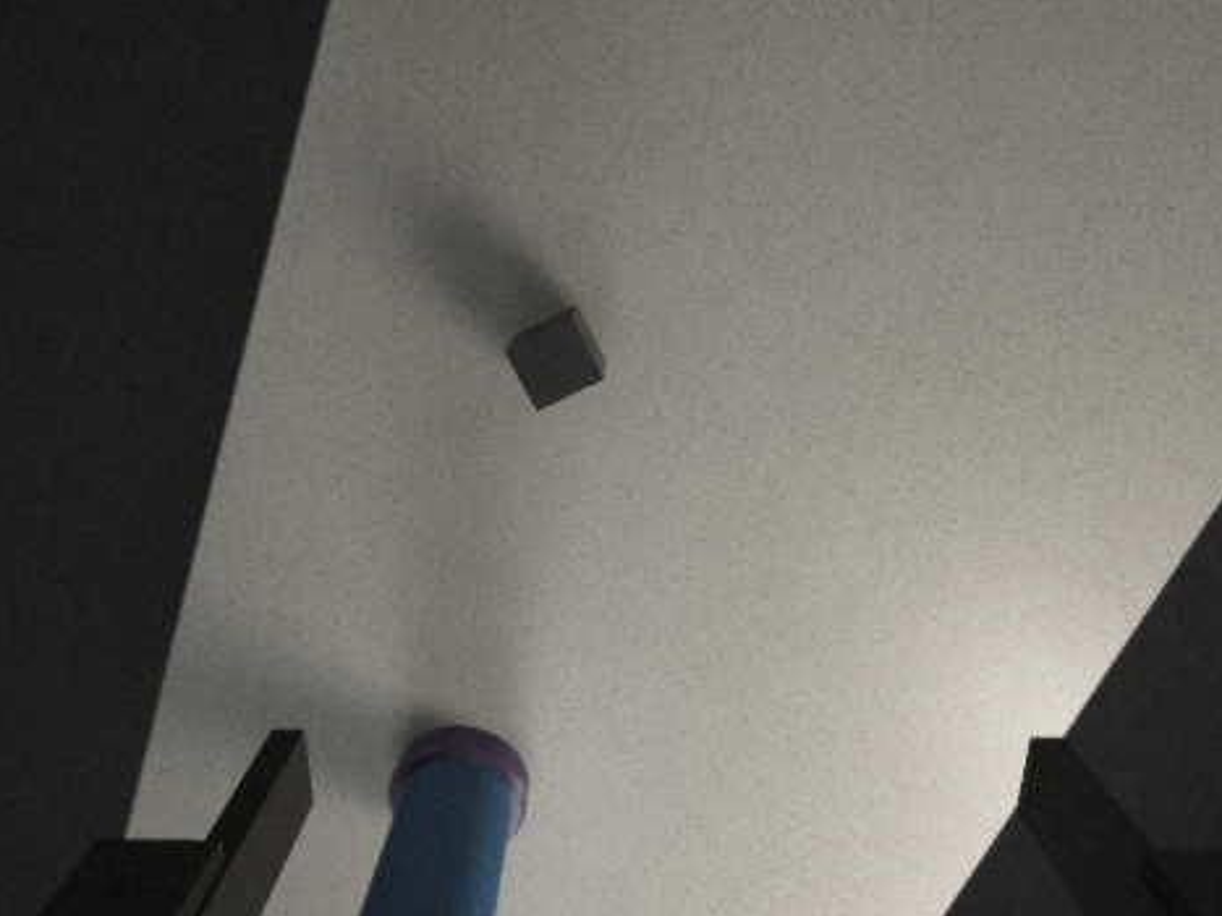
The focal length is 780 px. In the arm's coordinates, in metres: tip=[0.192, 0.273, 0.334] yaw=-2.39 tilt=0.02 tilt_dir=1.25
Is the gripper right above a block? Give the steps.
Block: pixel (556, 357)
Going straight down, the gripper lands at: (632, 339)
Gap right in the picture ≈ -0.039 m
Gap up in the picture ≈ -0.001 m
Picture right, in the arm's axes = (cos(yaw), sin(yaw)) = (cos(-2.39), sin(-2.39)) = (-0.731, -0.683)
Picture up, in the arm's axes = (-sin(yaw), cos(yaw)) = (0.683, -0.731)
Move = gap right × picture right + gap up × picture up = -0.039 × (-0.731, -0.683) + (-0.001) × (0.683, -0.731) = (0.028, 0.027) m
New position = tip + move = (0.192, 0.273) + (0.028, 0.027) = (0.220, 0.300) m
Length of the move = √(0.028² + 0.027²) = 0.039 m
Lined up (within 0.02 m)? 0.039 ≥ 0.02, so no
